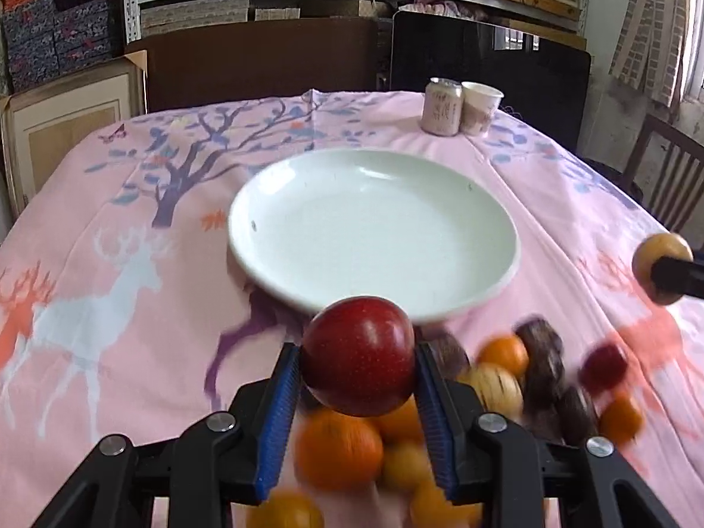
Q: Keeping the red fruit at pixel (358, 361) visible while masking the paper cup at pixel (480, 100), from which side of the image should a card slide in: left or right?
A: right
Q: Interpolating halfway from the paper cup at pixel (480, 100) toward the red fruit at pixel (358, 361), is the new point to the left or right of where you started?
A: left
